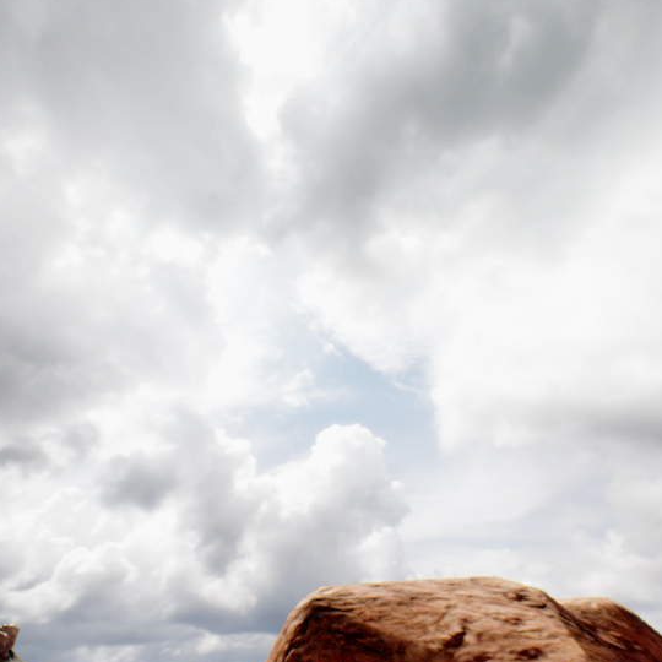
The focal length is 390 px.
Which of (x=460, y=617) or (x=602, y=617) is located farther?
(x=602, y=617)

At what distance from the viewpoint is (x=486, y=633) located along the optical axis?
1034cm

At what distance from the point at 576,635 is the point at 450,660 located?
4.44 meters

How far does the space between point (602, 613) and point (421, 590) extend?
9.78 meters

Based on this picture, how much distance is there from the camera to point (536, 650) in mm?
9801

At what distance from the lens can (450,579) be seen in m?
15.3

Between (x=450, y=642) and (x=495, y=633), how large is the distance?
146cm

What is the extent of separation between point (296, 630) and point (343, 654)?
1.55 m

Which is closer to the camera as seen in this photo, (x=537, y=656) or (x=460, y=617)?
(x=537, y=656)

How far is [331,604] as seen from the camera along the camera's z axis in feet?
35.2

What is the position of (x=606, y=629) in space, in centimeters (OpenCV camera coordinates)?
(1088, 1240, 1565)

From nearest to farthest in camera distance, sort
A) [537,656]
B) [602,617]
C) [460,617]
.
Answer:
1. [537,656]
2. [460,617]
3. [602,617]

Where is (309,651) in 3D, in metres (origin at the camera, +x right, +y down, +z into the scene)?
(-0.61, 8.63, 9.61)

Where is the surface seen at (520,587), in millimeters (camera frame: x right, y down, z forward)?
(6792, 9779, 14147)

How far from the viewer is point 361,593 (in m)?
11.7

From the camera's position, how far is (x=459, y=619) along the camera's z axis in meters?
10.8

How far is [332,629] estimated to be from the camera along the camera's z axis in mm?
9930

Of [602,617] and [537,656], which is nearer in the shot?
[537,656]

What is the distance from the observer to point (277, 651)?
10249 millimetres

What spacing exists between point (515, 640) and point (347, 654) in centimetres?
449

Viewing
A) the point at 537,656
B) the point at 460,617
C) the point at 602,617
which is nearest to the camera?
the point at 537,656

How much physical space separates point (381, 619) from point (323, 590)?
2.26 m

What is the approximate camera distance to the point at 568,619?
12193 millimetres
